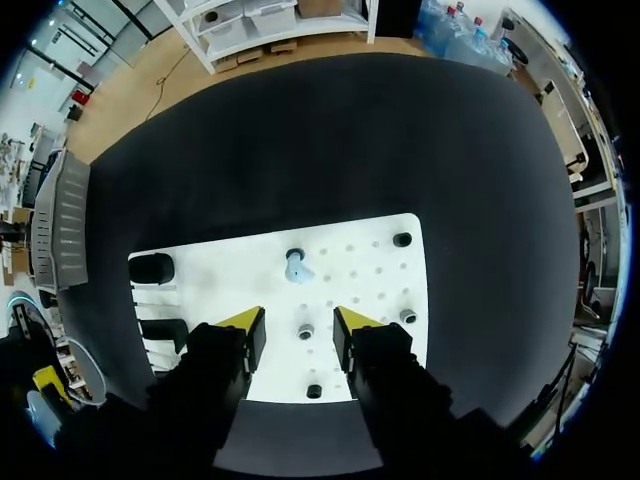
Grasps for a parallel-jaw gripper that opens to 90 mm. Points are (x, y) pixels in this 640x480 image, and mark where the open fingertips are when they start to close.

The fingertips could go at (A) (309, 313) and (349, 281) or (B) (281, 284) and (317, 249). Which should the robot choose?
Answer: B

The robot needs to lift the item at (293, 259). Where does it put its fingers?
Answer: [[275, 274], [320, 252]]

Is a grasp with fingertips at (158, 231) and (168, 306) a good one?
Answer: Yes

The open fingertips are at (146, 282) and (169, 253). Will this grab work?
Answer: No

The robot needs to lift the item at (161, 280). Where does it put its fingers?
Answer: [[155, 243], [160, 294]]

